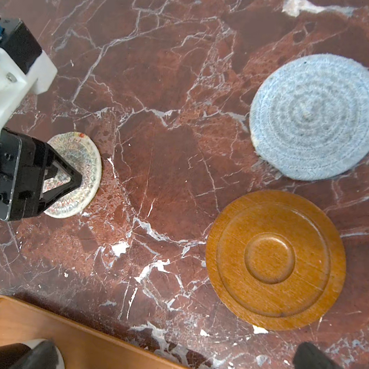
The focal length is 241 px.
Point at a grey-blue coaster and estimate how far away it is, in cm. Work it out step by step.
Pixel: (316, 116)
Endpoints: (293, 60), (340, 173)
Size in pixels = √((340 − 293)² + (173 − 60)²) = 122 px
Real size ≈ 10.9 cm
Distance = focal length × real size / size in pixels = 241 × 10.9 / 122 = 21.5 cm
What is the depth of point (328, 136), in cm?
20.7
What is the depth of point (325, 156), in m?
0.205
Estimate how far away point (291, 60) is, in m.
0.233
